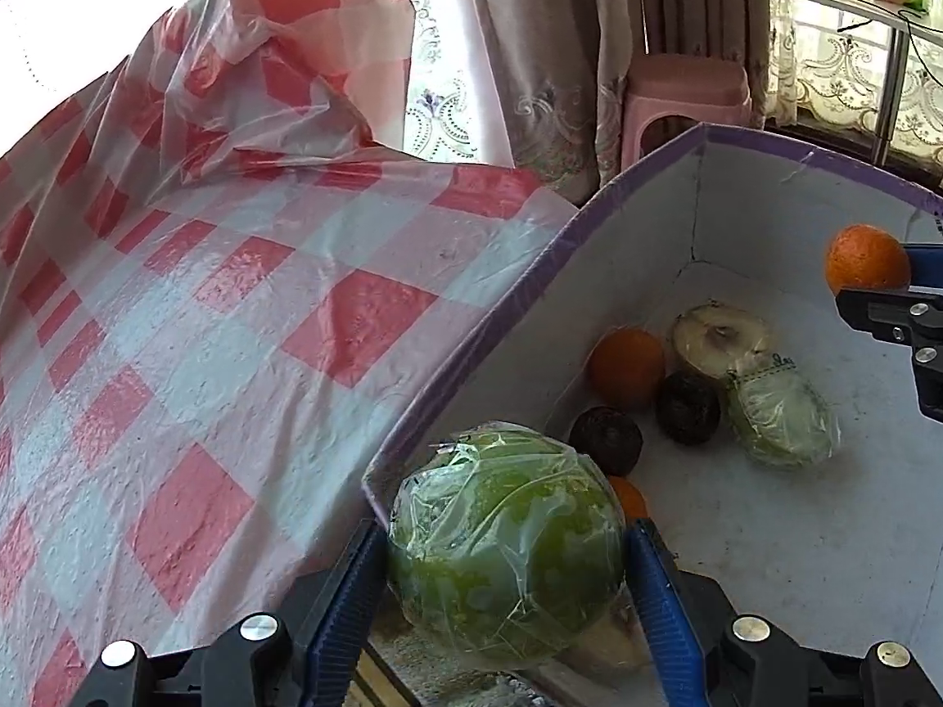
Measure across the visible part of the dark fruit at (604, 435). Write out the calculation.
Actual size ≈ 3.8 cm
Opposite edges: (580, 415), (637, 461)
Size in the image = sqrt((637 - 580)^2 + (461 - 415)^2) = 73 px
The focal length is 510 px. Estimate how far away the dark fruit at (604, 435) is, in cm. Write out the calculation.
Depth = focal length * actual size / size in the image = 510 * 3.8 / 73 = 26.5 cm
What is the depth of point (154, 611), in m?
0.14
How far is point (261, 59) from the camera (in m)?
0.26
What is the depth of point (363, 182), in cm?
29.0
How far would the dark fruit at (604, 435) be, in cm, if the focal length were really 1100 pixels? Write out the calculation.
Depth = focal length * actual size / size in the image = 1100 * 3.8 / 73 = 57.3 cm
